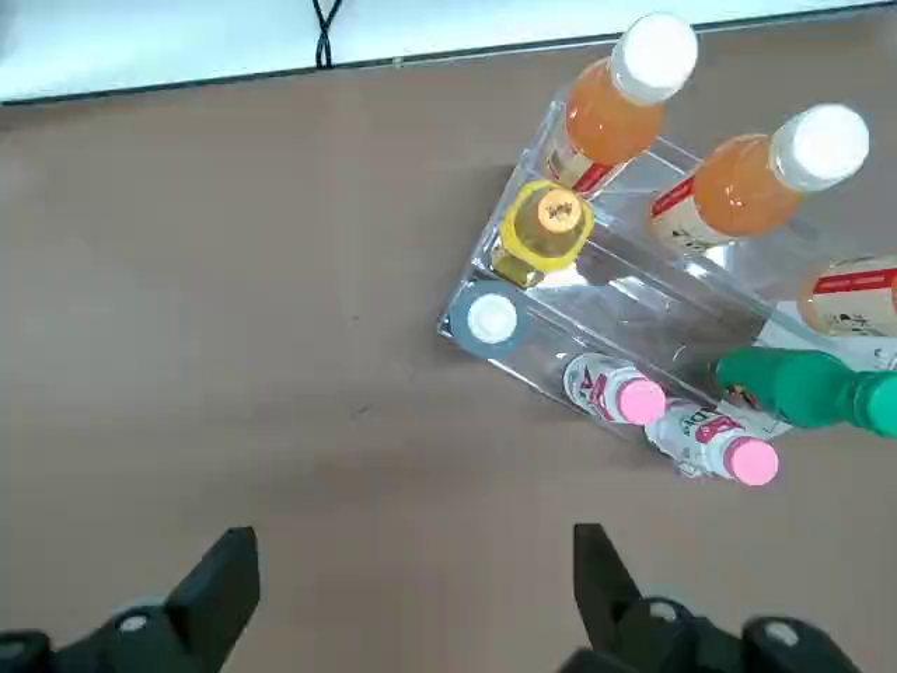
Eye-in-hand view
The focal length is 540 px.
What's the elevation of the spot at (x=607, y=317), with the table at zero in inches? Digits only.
1.2

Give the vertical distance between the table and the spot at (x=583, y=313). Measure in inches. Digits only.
1.1

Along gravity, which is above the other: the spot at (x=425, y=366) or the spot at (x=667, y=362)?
spot at (x=667, y=362)

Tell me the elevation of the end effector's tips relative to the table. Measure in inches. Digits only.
19.6

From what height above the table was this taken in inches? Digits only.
25.7

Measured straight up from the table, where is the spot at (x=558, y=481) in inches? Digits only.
0.0

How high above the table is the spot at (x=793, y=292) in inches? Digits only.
7.4

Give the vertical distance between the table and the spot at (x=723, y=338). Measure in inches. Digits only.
1.3

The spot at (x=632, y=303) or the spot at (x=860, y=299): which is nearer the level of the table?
spot at (x=632, y=303)

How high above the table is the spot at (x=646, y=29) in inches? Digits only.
14.9

